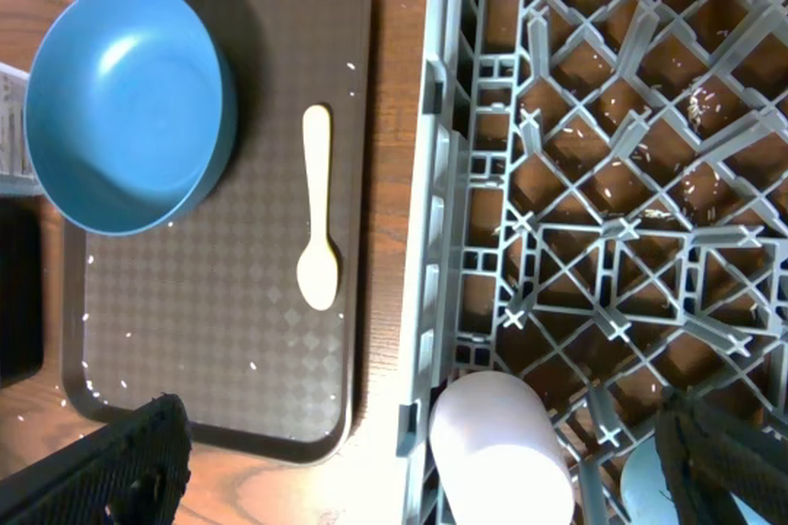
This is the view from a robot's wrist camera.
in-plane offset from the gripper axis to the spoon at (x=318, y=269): left: 7.6 centimetres, down: 9.0 centimetres
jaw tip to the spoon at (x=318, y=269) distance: 29.0 centimetres
